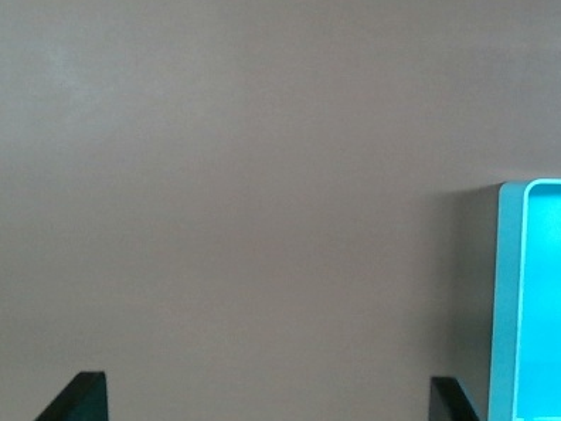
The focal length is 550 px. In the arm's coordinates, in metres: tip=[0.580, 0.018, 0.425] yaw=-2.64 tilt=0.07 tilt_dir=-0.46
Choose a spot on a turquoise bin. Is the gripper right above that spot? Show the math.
Turquoise bin: pixel (510, 313)
Spot straight below the gripper: (312, 218)
Offset right in the image ≈ 0.190 m
Offset up in the image ≈ -0.086 m
Image right, in the arm's axes = (cos(yaw), sin(yaw)) = (cos(-2.64), sin(-2.64)) = (-0.877, -0.481)
Image up, in the arm's axes = (-sin(yaw), cos(yaw)) = (0.481, -0.877)
Move = offset right * image right + offset up * image up = 0.190 * (-0.877, -0.481) + (-0.086) * (0.481, -0.877) = (-0.208, -0.016) m
New position = tip + move = (0.580, 0.018) + (-0.208, -0.016) = (0.372, 0.002) m
Length of the move = sqrt((-0.208)^2 + (-0.016)^2) = 0.209 m
Lined up (within 0.02 m)? 0.209 >= 0.02, so no
